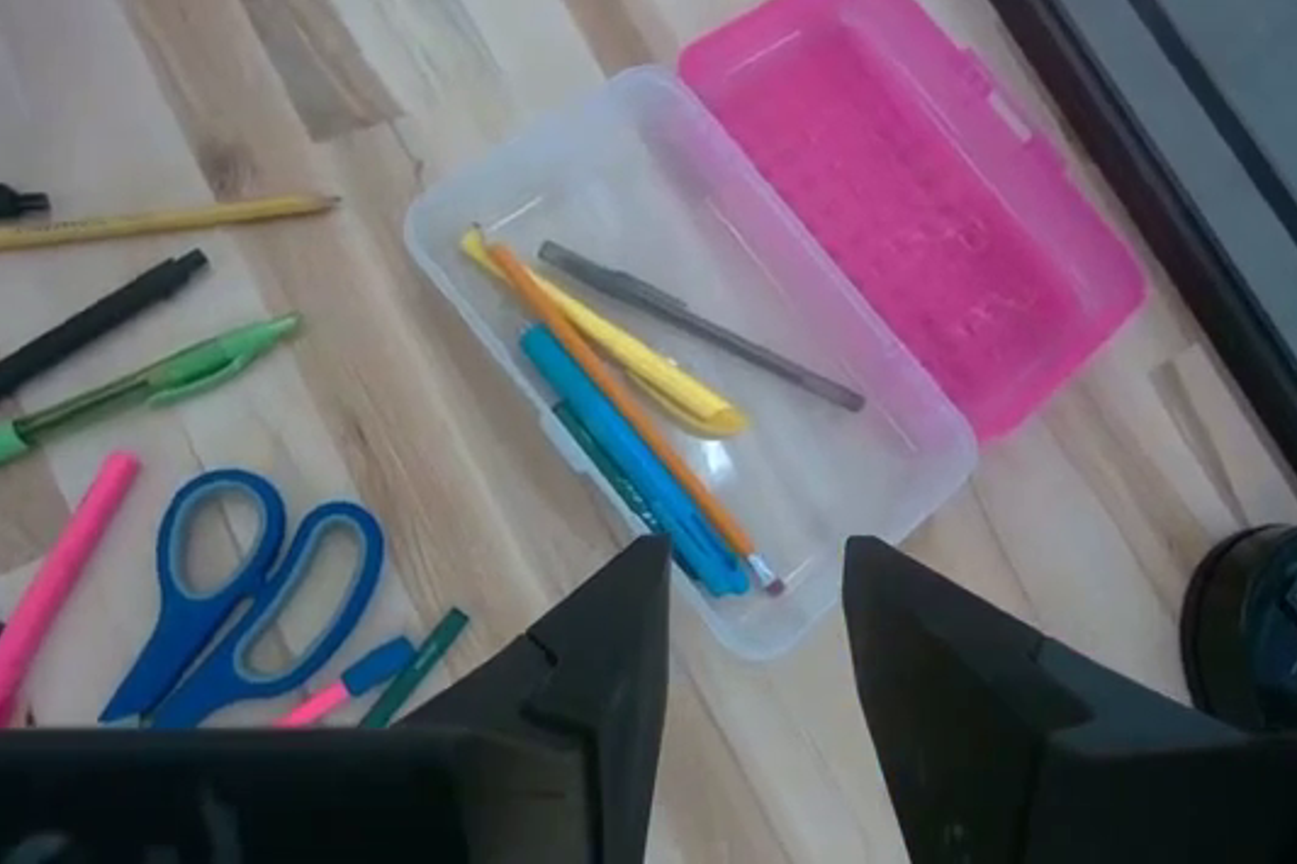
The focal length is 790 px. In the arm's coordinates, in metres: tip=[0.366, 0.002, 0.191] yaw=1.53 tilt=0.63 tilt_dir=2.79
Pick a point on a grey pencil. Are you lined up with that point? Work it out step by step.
Grey pencil: at (694, 327)
Where the gripper would land if lowered straight down: (595, 604)
Offset right in the picture ≈ 0.038 m
Offset up in the picture ≈ 0.116 m
Picture right, in the arm's axes = (cos(yaw), sin(yaw)) = (cos(1.53), sin(1.53)) = (0.041, 0.999)
Picture up, in the arm's axes = (-sin(yaw), cos(yaw)) = (-0.999, 0.041)
Move = offset right × picture right + offset up × picture up = 0.038 × (0.041, 0.999) + 0.116 × (-0.999, 0.041) = (-0.114, 0.043) m
Target = tip + move = (0.366, 0.002) + (-0.114, 0.043) = (0.252, 0.045) m
Distance to move = √((-0.114)² + 0.043²) = 0.122 m
Lined up (within 0.02 m)? 0.122 ≥ 0.02, so no
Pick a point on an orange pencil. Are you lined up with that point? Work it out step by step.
Orange pencil: at (655, 439)
Where the gripper would land if lowered straight down: (595, 604)
Offset right in the picture ≈ 0.021 m
Offset up in the picture ≈ 0.064 m
Picture right, in the arm's axes = (cos(yaw), sin(yaw)) = (cos(1.53), sin(1.53)) = (0.041, 0.999)
Picture up, in the arm's axes = (-sin(yaw), cos(yaw)) = (-0.999, 0.041)
Move = offset right × picture right + offset up × picture up = 0.021 × (0.041, 0.999) + 0.064 × (-0.999, 0.041) = (-0.063, 0.024) m
Target = tip + move = (0.366, 0.002) + (-0.063, 0.024) = (0.303, 0.026) m
Distance to move = √((-0.063)² + 0.024²) = 0.067 m
Lined up (within 0.02 m)? 0.067 ≥ 0.02, so no
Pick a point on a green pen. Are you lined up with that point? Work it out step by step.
Green pen: at (113, 395)
Where the gripper would land if lowered straight down: (595, 604)
Offset right in the picture ≈ -0.176 m
Offset up in the picture ≈ 0.072 m
Picture right, in the arm's axes = (cos(yaw), sin(yaw)) = (cos(1.53), sin(1.53)) = (0.041, 0.999)
Picture up, in the arm's axes = (-sin(yaw), cos(yaw)) = (-0.999, 0.041)
Move = offset right × picture right + offset up × picture up = -0.176 × (0.041, 0.999) + 0.072 × (-0.999, 0.041) = (-0.079, -0.173) m
Target = tip + move = (0.366, 0.002) + (-0.079, -0.173) = (0.287, -0.171) m
Distance to move = √((-0.079)² + (-0.173)²) = 0.190 m
Lined up (within 0.02 m)? 0.190 ≥ 0.02, so no
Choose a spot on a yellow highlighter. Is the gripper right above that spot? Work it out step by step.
Yellow highlighter: at (663, 378)
Where the gripper would land if lowered straight down: (595, 604)
Offset right in the picture ≈ 0.023 m
Offset up in the picture ≈ 0.089 m
Picture right, in the arm's axes = (cos(yaw), sin(yaw)) = (cos(1.53), sin(1.53)) = (0.041, 0.999)
Picture up, in the arm's axes = (-sin(yaw), cos(yaw)) = (-0.999, 0.041)
Move = offset right × picture right + offset up × picture up = 0.023 × (0.041, 0.999) + 0.089 × (-0.999, 0.041) = (-0.088, 0.027) m
Target = tip + move = (0.366, 0.002) + (-0.088, 0.027) = (0.278, 0.029) m
Distance to move = √((-0.088)² + 0.027²) = 0.092 m
Lined up (within 0.02 m)? 0.092 ≥ 0.02, so no
